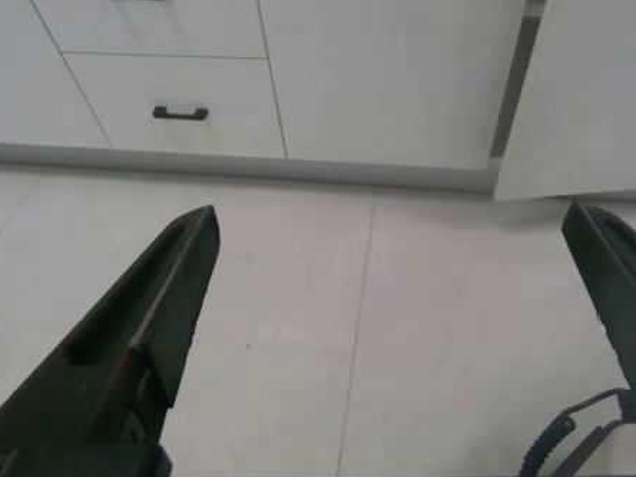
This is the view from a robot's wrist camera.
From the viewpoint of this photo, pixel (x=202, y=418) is 29.9 in away.
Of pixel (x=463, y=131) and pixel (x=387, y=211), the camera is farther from pixel (x=387, y=211).
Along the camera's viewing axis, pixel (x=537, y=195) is 37.1 in out.
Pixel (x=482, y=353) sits 30.9 in from the camera.
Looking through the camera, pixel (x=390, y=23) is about 28.5 in away.
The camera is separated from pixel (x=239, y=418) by 29.7 in.
